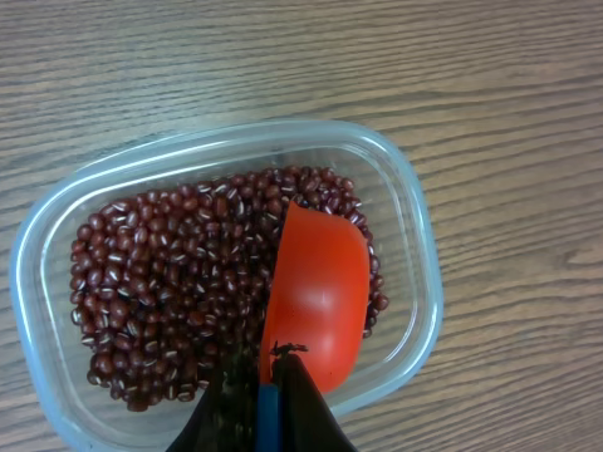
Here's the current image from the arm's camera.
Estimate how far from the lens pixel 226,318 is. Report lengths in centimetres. About 17.8cm from the camera.
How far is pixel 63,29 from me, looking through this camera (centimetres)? Pixel 63,29 sits about 19.7cm away.
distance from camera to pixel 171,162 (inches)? The depth is 5.6in.
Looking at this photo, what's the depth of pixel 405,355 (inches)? Somewhere near 6.8in.
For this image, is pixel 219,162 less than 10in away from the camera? Yes.
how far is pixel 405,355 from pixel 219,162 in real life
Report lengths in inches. That's roughly 4.3in.
